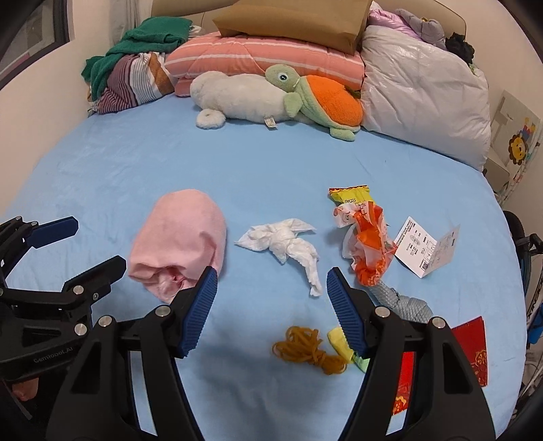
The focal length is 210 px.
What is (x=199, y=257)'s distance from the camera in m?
0.19

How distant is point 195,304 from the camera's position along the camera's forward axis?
0.09m

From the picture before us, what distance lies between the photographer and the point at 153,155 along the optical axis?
378 mm

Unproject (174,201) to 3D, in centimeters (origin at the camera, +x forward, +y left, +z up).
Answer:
(20.7, 10.4, 1.8)

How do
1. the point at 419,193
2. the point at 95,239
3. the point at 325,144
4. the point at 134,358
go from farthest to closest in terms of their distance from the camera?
1. the point at 325,144
2. the point at 419,193
3. the point at 95,239
4. the point at 134,358

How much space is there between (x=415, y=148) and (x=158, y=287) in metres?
0.61

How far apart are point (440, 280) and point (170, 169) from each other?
0.49 meters

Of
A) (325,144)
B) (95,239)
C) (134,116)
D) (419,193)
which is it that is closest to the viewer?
(95,239)

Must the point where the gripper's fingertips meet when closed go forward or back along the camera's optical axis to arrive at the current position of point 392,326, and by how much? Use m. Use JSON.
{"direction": "back", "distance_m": 0.064}

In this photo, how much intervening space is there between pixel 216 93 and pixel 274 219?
0.35m

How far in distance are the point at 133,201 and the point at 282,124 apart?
351mm

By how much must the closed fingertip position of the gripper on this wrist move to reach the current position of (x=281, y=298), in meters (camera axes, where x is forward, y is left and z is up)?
(0.089, -0.011, -0.052)

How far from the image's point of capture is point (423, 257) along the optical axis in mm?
249

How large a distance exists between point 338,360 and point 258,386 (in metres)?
0.08

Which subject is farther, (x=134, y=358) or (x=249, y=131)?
(x=249, y=131)

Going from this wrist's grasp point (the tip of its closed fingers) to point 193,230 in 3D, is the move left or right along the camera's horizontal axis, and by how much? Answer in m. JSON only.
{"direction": "left", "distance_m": 0.075}

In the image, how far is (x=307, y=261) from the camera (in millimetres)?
226

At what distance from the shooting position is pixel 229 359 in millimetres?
176

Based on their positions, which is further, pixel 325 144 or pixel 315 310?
pixel 325 144

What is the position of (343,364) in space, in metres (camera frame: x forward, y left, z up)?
(0.162, -0.072, -0.145)

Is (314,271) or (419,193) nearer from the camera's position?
(314,271)

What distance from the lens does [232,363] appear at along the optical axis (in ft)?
0.57

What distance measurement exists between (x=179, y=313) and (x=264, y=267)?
168 millimetres

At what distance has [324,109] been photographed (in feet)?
1.28

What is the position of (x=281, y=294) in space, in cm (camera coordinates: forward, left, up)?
(22.1, -1.1, -8.5)

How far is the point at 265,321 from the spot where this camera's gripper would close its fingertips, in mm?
103

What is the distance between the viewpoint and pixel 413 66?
307mm
